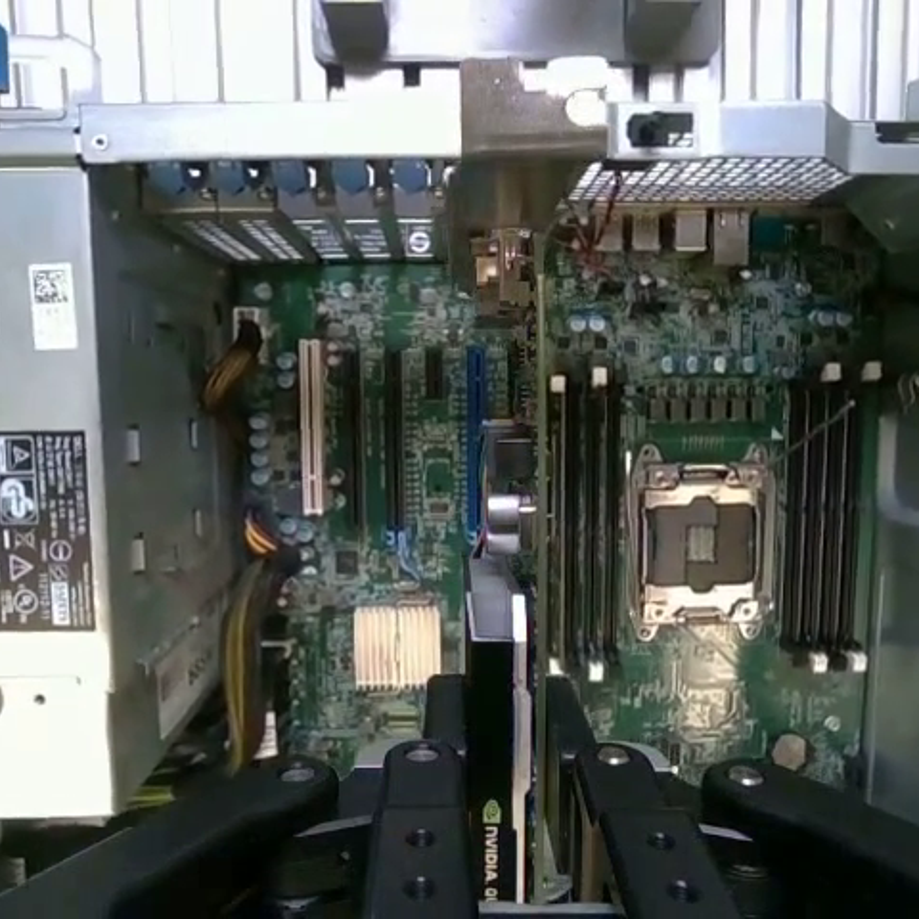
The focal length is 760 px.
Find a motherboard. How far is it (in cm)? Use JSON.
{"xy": [682, 362], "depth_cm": 37.6}
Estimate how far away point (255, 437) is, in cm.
37.5
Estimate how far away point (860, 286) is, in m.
0.376
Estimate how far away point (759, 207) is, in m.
0.343
